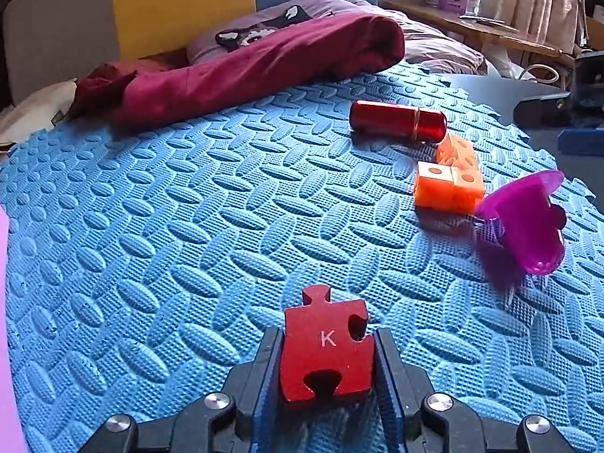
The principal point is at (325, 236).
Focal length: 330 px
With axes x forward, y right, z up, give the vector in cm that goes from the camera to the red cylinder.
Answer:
[22.9, 3.2, 9.9]
